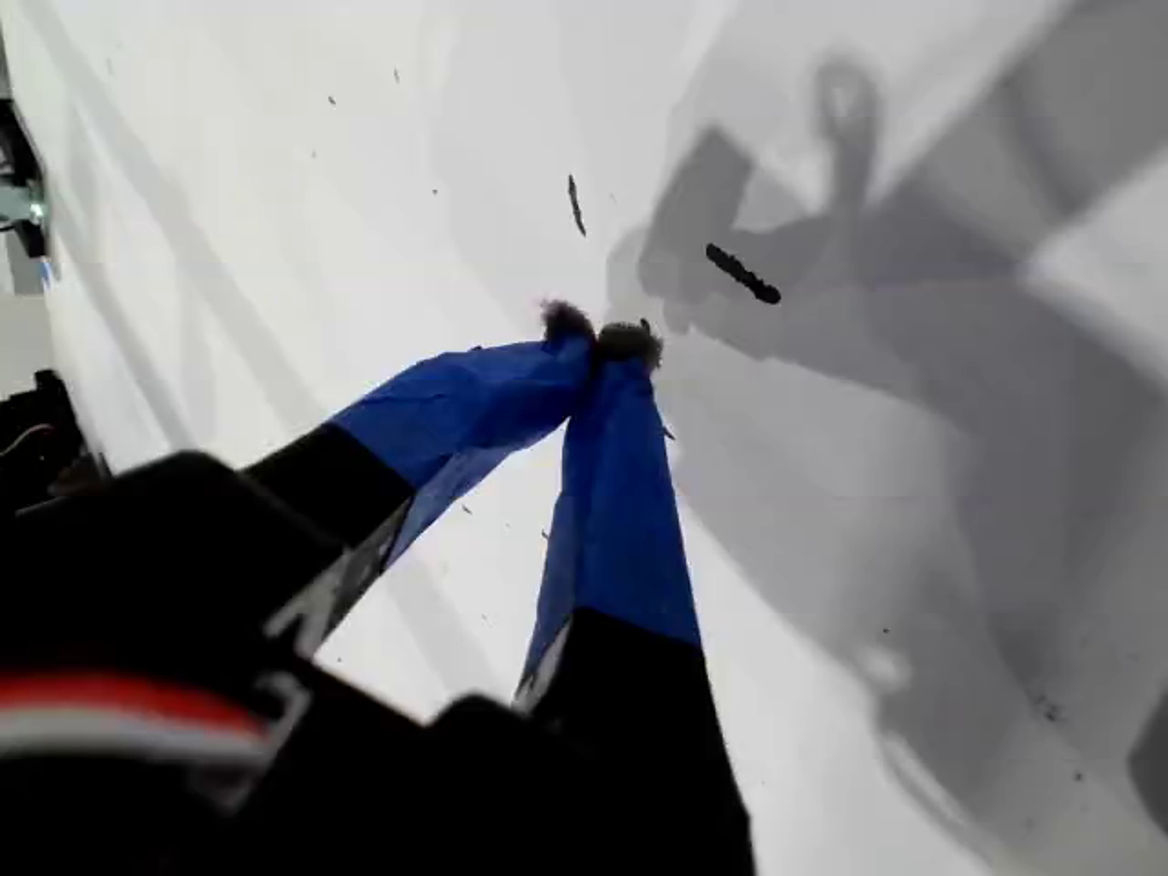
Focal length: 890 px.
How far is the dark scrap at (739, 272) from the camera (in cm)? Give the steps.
Physical span ≈ 1.9 cm
Opposite edges: (706, 246), (779, 304)
Span in the image = sqrt((779 - 706)^2 + (304 - 246)^2) = 93 px
Depth = focal length * physical span / span in the image = 890 * 1.9 / 93 = 18.2 cm
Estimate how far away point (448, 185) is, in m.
0.23
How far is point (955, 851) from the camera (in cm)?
17.5
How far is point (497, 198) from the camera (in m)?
0.22
